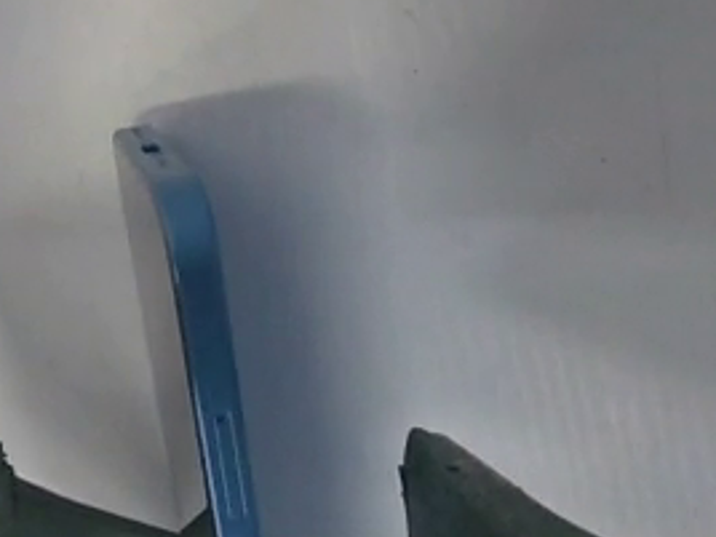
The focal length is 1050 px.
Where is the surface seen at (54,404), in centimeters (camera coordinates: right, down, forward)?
(-8.2, 3.7, 27.3)

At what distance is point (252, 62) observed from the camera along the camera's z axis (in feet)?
0.63

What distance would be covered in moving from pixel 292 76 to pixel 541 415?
0.07 m

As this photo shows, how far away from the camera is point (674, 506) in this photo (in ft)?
0.57

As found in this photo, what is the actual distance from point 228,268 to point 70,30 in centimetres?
6.0

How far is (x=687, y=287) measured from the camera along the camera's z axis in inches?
6.30

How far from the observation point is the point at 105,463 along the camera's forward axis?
26.8 cm

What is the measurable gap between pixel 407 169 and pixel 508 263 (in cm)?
2.3

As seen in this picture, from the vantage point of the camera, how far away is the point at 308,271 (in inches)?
7.96

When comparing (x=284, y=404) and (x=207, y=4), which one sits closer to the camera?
(x=207, y=4)

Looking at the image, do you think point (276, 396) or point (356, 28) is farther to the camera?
point (276, 396)

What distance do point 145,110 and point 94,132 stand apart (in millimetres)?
18

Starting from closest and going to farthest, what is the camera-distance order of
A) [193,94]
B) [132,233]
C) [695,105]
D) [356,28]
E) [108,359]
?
[695,105] < [356,28] < [193,94] < [132,233] < [108,359]

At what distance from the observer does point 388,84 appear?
177 millimetres

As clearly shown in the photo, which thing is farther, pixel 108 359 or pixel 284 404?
pixel 108 359

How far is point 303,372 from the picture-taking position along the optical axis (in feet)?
0.70

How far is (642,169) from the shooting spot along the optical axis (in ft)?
0.52

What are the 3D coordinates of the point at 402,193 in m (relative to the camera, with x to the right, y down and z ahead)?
(0.007, -0.013, 0.183)

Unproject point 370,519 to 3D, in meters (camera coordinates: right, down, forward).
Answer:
(0.002, 0.052, 0.217)

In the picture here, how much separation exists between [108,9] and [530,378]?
0.11m

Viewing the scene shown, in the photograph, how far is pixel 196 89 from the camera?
0.20m

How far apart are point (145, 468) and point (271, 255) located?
3.28 inches

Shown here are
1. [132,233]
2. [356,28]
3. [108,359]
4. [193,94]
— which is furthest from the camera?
[108,359]
